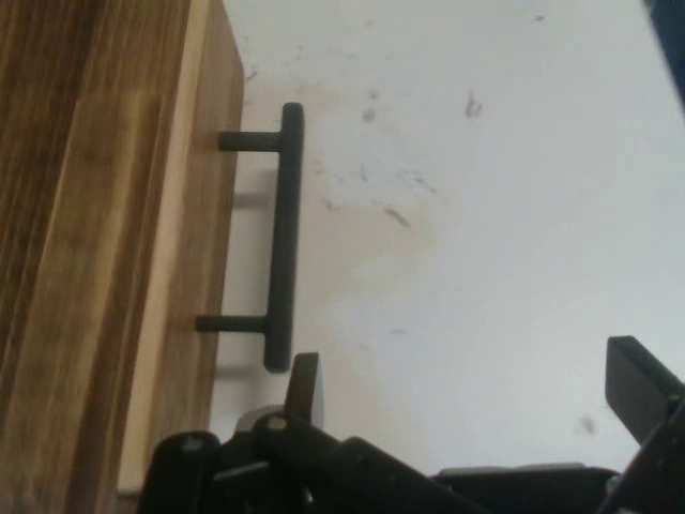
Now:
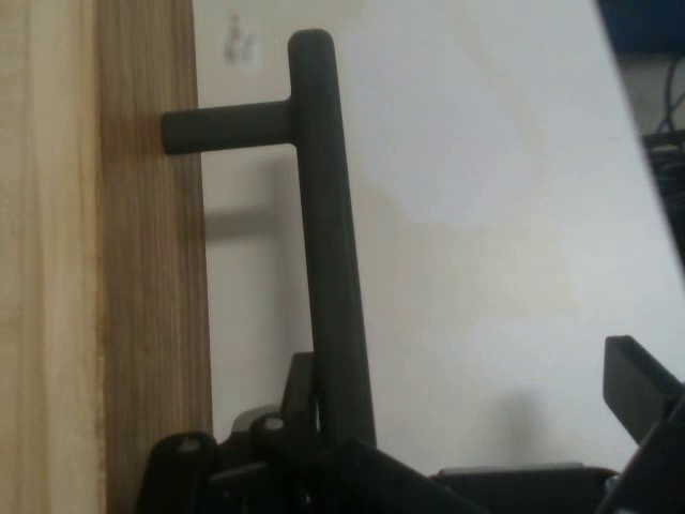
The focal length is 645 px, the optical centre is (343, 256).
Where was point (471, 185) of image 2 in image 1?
[606, 185]
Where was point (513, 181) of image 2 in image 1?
[631, 185]
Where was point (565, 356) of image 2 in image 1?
[657, 279]
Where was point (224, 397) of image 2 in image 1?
[461, 280]
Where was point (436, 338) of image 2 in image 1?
[583, 263]
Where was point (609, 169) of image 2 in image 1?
out of view
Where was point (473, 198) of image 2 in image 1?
[607, 192]
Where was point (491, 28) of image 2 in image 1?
[621, 104]
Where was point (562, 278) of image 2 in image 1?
[657, 239]
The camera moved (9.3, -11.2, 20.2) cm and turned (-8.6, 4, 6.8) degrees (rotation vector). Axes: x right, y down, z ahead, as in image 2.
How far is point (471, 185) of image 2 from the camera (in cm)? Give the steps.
In image 1: (606, 185)
Lens distortion: small
With the camera's turn undone = (606, 185) rotated by (8.6, -4, -6.8) degrees = (546, 59)
Shift in y = 59 - 185 = -126 px
Pixels from centre = 59 - 256 = -197 px
Depth = (focal length * move down - pixels from centre * move ahead) / shift = (645 * (-11.2) - (-197) * 20.2) / (-126) = (-7224 - (-3979.4)) / (-126) = -3244.6 / (-126) = 25.8 cm
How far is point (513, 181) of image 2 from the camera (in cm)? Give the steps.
In image 1: (631, 185)
Lens distortion: small
With the camera's turn undone = (631, 185) rotated by (8.6, -4, -6.8) degrees = (571, 57)
Shift in y = 57 - 181 = -124 px
Pixels from centre = 57 - 256 = -199 px
Depth = (focal length * move down - pixels from centre * move ahead) / shift = (645 * (-11.2) - (-199) * 20.2) / (-124) = (-7224 - (-4019.8)) / (-124) = -3204.2 / (-124) = 25.8 cm
